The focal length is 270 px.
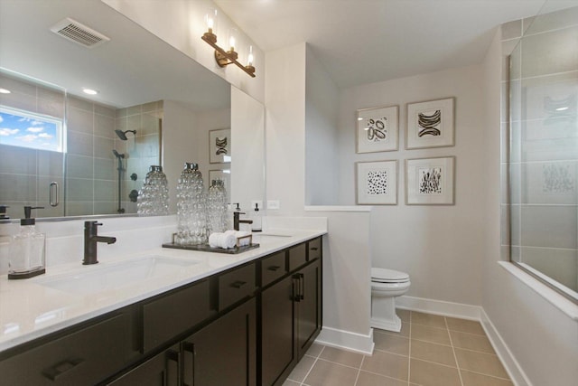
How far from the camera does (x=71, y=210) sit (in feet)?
3.75

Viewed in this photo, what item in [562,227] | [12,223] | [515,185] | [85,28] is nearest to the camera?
[12,223]

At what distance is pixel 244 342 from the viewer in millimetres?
1213

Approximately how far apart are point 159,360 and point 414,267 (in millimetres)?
2716

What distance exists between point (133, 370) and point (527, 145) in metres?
2.50

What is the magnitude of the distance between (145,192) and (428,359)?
86.6 inches

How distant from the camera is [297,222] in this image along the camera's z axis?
91.3 inches

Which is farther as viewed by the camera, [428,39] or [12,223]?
[428,39]

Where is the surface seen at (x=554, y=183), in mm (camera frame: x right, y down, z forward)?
(1590, -60, 1642)

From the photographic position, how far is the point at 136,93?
1.40 m

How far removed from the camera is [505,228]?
81.0 inches

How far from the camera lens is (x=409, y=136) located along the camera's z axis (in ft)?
9.67

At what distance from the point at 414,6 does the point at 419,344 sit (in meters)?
2.51

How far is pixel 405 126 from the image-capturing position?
2969mm

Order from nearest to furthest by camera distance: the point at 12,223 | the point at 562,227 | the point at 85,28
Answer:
the point at 12,223
the point at 85,28
the point at 562,227

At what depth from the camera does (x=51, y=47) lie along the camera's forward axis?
3.55 ft

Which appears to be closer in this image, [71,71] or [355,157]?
[71,71]

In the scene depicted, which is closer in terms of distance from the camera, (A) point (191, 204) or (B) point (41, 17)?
(B) point (41, 17)

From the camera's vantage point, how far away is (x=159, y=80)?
153 centimetres

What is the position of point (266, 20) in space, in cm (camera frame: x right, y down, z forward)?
(-17, -130, 206)

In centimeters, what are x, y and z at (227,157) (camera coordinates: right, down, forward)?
(-46, -26, 201)

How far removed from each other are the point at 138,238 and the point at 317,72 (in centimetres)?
215

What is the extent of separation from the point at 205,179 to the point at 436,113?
244 centimetres
